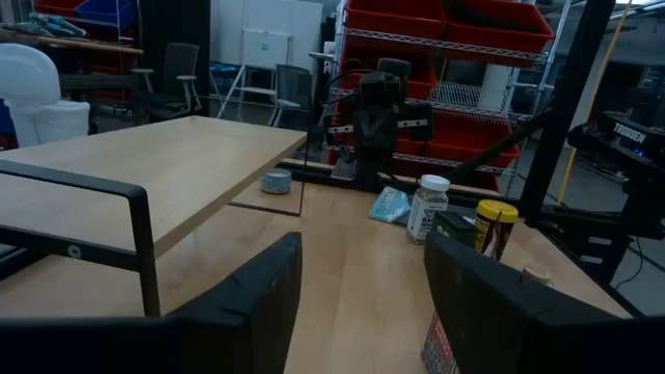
**I need to know: is the spot at column 61, row 126 nearer the camera than the spot at column 144, row 145 is?
A) Yes
B) No**
B)

**I need to know: is the spot at column 489, row 264 nearer the camera than the spot at column 68, row 204 is?
A) Yes
B) No**
A)

**I need to know: is the spot at column 57, row 301 nearer the camera than the spot at column 112, row 207 is?
A) No
B) Yes**
A)

**distance from camera to the spot at column 265, row 81?
A) 538.5 centimetres
B) 363.7 centimetres
C) 245.6 centimetres**
B)

**How far is it from the spot at column 68, row 204 over to the spot at column 112, row 207?
A) 7.3 centimetres
B) 2.6 centimetres
C) 4.3 centimetres**
B)

**Please give distance of the spot at column 61, row 126 from the spot at column 489, row 264.
A) 298.1 centimetres
B) 161.2 centimetres**
A)

